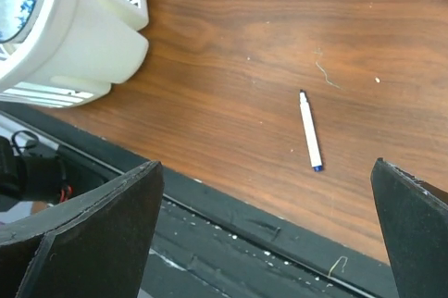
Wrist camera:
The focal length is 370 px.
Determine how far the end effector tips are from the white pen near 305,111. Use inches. 9.1 in.
